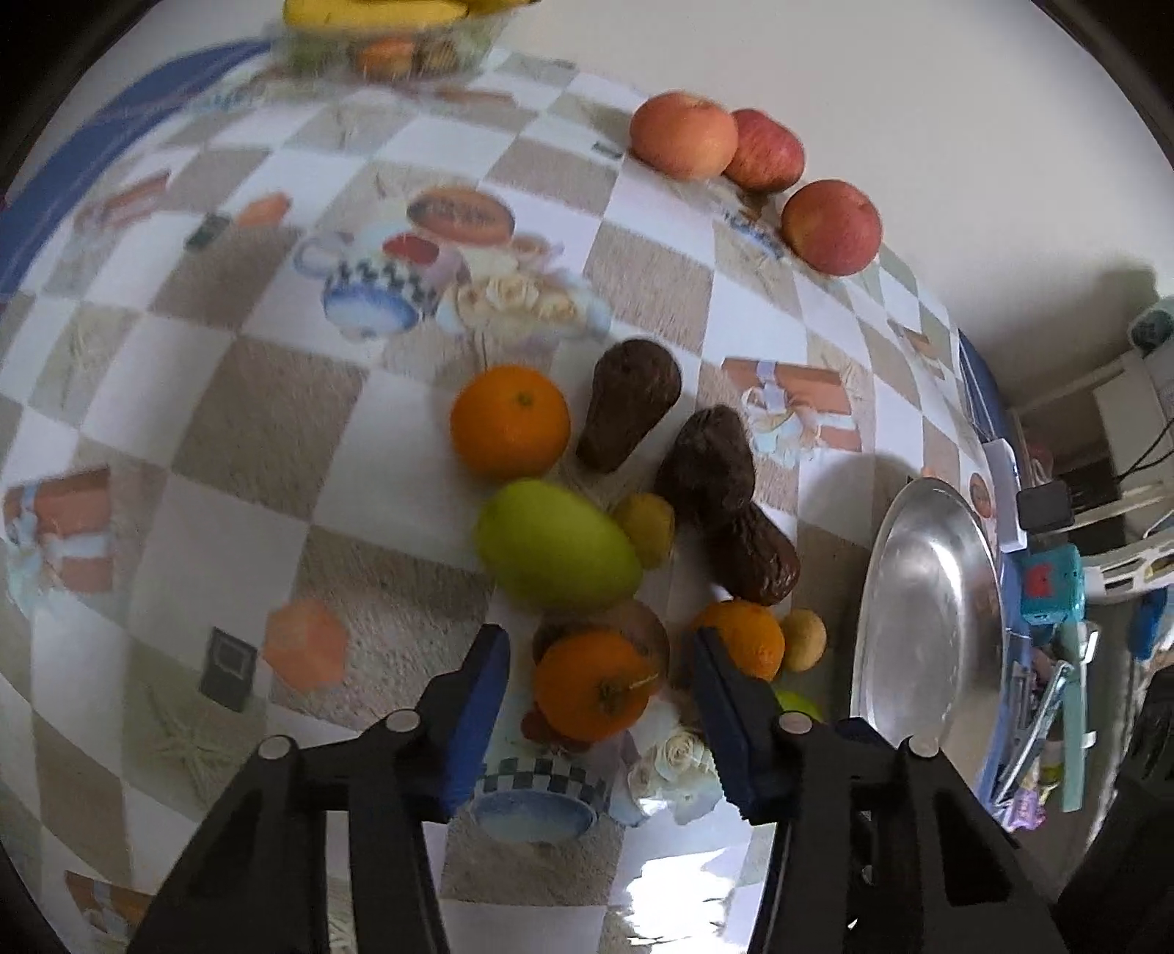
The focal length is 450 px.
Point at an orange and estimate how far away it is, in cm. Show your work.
Position in the image: (511, 419)
Edge pixels: (450, 430), (569, 414)
Size in the image = sqrt((569 - 450)**2 + (430 - 414)**2) = 120 px
Physical size ~ 3.7 cm
Distance = focal length * physical size / size in the image = 450 * 3.7 / 120 = 13.9 cm
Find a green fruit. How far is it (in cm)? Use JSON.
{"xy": [548, 544], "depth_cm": 12.1}
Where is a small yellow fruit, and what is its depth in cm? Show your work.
Position in the image: (646, 518)
Edge pixels: (631, 494), (669, 555)
Size in the image = sqrt((669 - 631)**2 + (555 - 494)**2) = 72 px
Physical size ~ 2.4 cm
Distance = focal length * physical size / size in the image = 450 * 2.4 / 72 = 15.0 cm
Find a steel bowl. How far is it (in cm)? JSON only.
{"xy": [927, 674], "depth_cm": 22.7}
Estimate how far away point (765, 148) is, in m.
0.231
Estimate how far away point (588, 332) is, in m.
0.181
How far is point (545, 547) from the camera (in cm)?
12.1
